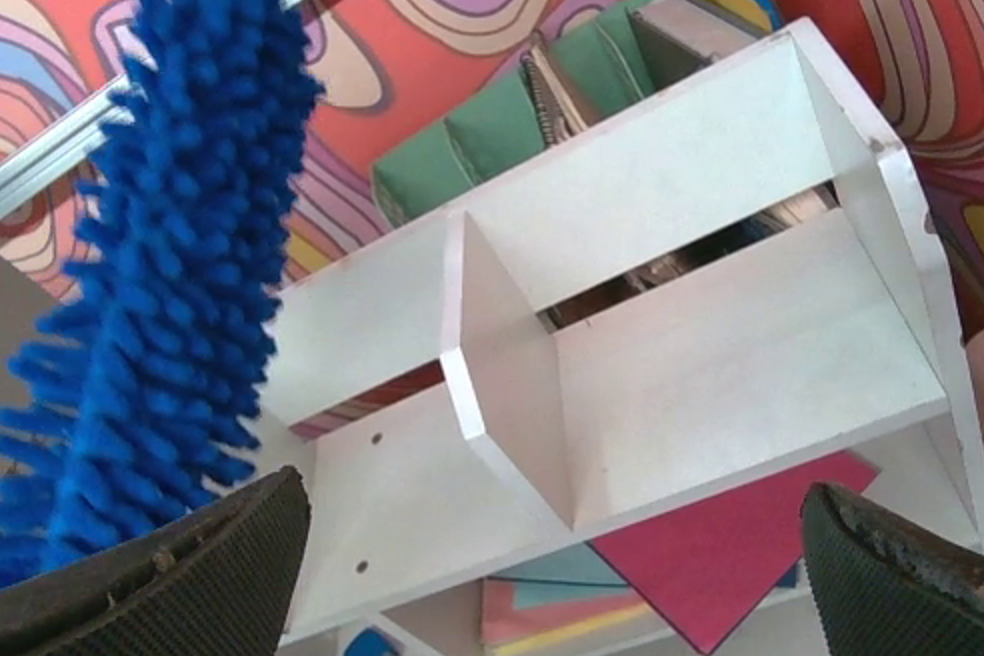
From the lens, the blue fluff is about 24.7 cm away.
Relative to the jaws, the side-to-side position of the blue fluff is 12.9 cm left.
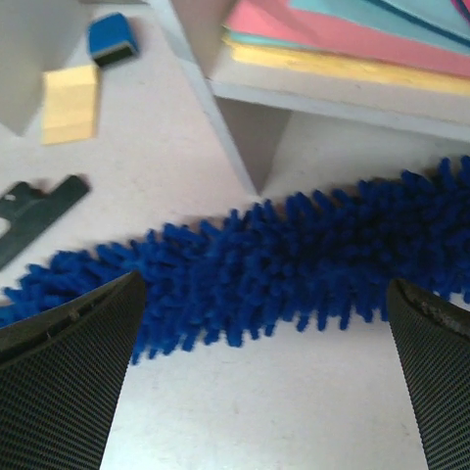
From the lens, the yellow sticky block @ x=70, y=88 is about 36.2 cm away.
Relative to the jaws, the side-to-side position of the yellow sticky block @ x=70, y=88 is 18.8 cm left.
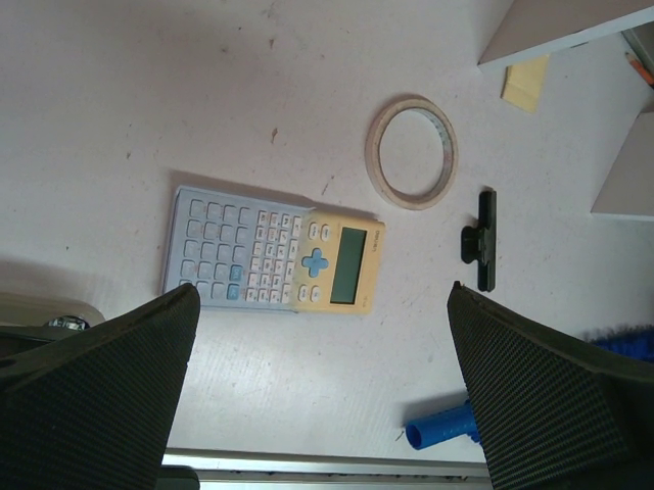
From the lens, the calculator is about 27.5 cm away.
Relative to the jaws, the side-to-side position of the calculator is 4.9 cm left.
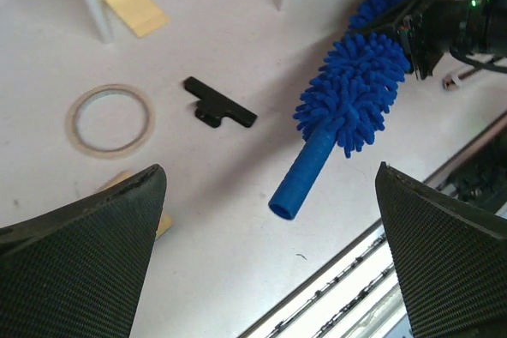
From the lens, the yellow sticky block @ x=128, y=1 is about 45.0 cm away.
Relative to the jaws, the side-to-side position of the yellow sticky block @ x=128, y=1 is 19.3 cm left.
